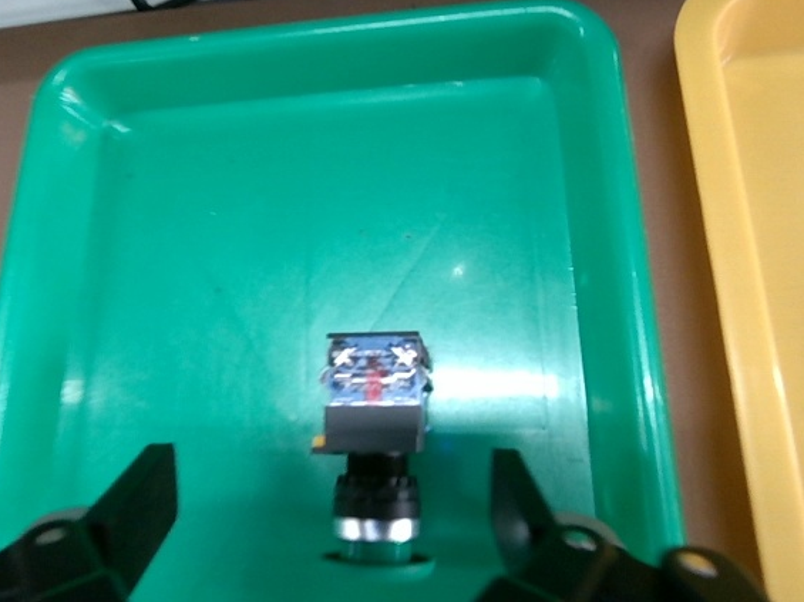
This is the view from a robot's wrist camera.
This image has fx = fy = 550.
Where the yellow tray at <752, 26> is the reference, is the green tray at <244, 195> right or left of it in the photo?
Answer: left
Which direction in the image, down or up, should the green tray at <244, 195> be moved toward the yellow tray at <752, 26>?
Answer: up
